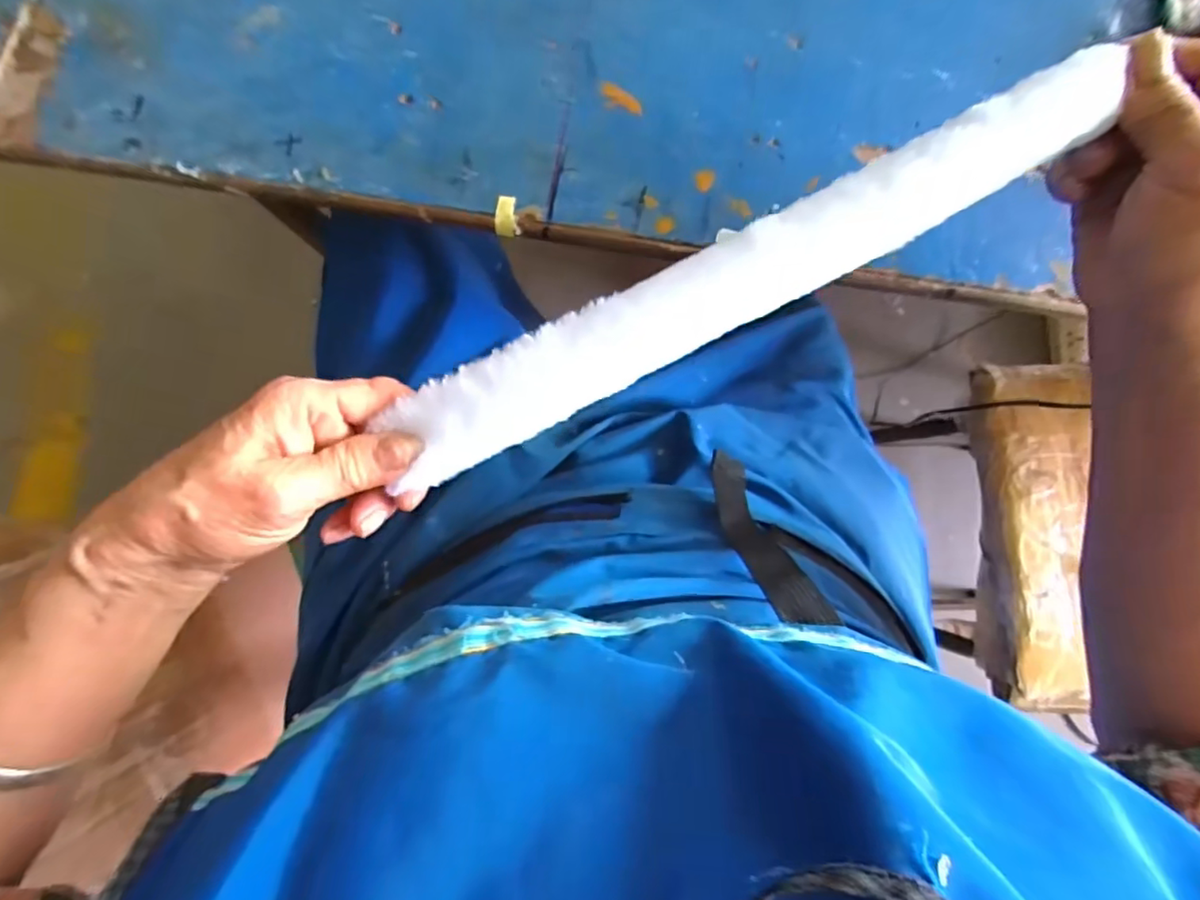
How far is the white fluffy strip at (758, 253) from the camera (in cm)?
23.0
